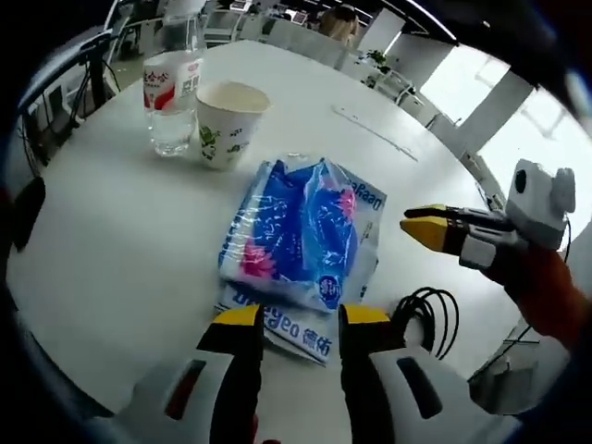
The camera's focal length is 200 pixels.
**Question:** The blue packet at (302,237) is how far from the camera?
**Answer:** 145mm

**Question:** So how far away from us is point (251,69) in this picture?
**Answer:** 381mm

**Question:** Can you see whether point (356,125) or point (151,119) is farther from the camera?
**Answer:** Point (356,125)

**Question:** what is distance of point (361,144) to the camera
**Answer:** 355mm

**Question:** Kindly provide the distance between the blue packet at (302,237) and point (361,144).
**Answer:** 290mm

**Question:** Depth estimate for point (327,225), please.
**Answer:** 181mm

